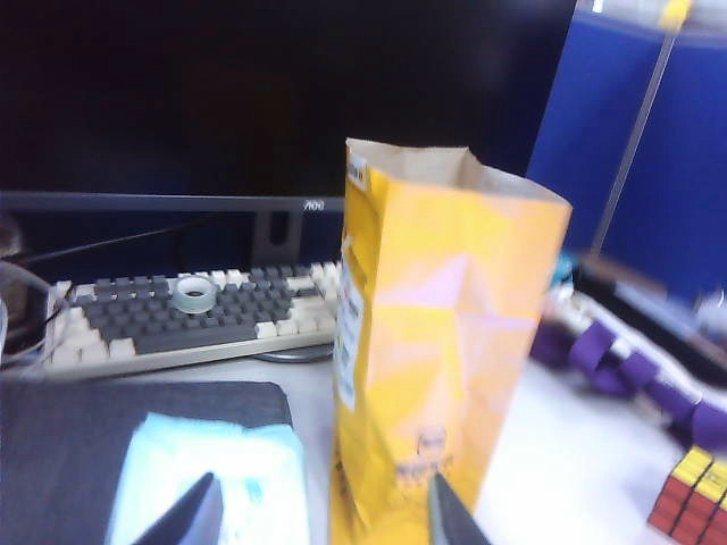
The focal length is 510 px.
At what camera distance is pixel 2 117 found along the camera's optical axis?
1.354ft

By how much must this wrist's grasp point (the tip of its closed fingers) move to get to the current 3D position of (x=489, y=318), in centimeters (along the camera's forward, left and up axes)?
(20.6, -7.7, 1.2)

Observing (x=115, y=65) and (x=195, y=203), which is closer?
(x=115, y=65)

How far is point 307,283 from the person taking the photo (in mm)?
667

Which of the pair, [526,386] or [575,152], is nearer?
[526,386]

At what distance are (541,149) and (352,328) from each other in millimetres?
644

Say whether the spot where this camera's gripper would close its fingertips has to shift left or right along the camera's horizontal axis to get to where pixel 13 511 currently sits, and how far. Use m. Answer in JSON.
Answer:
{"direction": "left", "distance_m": 0.236}

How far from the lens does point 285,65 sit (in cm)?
49.5

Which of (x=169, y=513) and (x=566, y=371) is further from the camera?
(x=566, y=371)

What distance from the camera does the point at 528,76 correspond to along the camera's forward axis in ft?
2.064

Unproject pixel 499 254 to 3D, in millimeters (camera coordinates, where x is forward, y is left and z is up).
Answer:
(286, -70, 11)

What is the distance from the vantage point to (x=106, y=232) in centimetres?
59.0

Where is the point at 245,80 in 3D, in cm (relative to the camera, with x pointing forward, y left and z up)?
(48.5, 11.9, 18.2)

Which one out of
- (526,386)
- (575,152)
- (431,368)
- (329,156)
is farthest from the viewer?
(575,152)

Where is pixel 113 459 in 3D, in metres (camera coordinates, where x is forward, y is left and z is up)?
(0.403, 0.202, -0.144)

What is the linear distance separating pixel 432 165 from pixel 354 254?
111 mm

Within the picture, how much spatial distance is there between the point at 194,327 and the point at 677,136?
0.800 meters

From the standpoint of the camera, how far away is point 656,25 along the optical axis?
843mm

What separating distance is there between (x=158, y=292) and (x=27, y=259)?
0.429 feet

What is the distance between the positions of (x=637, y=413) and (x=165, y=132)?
1.926ft

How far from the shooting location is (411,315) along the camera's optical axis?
0.993 feet

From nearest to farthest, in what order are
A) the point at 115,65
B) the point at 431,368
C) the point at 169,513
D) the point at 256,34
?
the point at 169,513, the point at 431,368, the point at 115,65, the point at 256,34

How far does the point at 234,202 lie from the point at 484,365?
32.9cm

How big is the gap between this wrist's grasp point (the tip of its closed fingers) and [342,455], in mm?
294

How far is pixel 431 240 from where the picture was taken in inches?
11.24

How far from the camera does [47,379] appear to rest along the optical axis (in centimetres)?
47.4

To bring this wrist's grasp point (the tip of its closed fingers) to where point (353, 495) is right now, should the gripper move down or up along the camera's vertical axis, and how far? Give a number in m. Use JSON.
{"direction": "down", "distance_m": 0.113}
